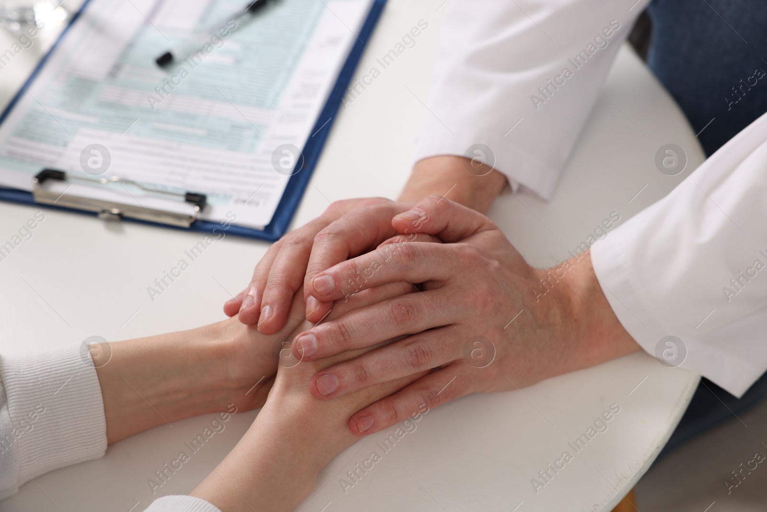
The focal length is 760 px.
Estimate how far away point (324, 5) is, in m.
0.716
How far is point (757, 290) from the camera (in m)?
0.448
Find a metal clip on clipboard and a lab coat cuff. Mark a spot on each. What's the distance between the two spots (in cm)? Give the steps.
Metal clip on clipboard: pixel (112, 206), depth ≈ 54.6 cm
Lab coat cuff: pixel (497, 157), depth ≈ 55.8 cm
Offset across the image ≈ 28.1 cm
Depth offset = 55.8 - 54.6 = 1.2 cm
Distance = √(offset across the image² + depth offset²) = √(28.1² + 1.2²) = 28.1 cm
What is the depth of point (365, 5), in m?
0.706
